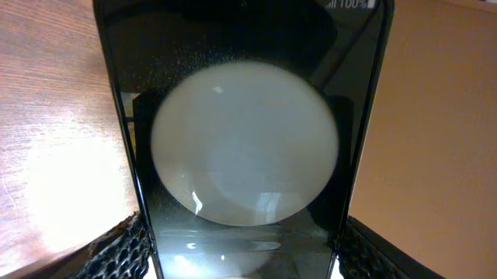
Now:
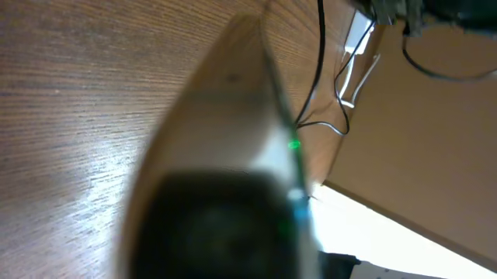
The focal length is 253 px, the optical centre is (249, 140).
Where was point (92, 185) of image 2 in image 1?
[55, 131]
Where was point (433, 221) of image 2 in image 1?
hidden
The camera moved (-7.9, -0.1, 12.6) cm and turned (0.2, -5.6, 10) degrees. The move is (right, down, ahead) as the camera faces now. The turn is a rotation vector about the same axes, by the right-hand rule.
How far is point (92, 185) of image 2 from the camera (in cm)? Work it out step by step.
Same point in image 1: (55, 131)
Lens distortion: small
With the camera's turn undone = (55, 131) rotated by (-0.2, 5.6, -10) degrees = (93, 162)
Parallax in y = 162 − 185 = -23 px
Pixels from centre = 162 − 140 = 22 px
Depth = (focal length × move down − pixels from centre × move ahead) ÷ parallax = (253 × (-0.1) − 22 × 12.6) ÷ (-23) = (-25.3 − 277.2) ÷ (-23) = -302.5 ÷ (-23) = 13.2 cm
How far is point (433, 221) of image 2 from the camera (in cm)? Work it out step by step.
Same point in image 1: hidden, so can't triangulate
Depth by eye ≈ 74.6 cm
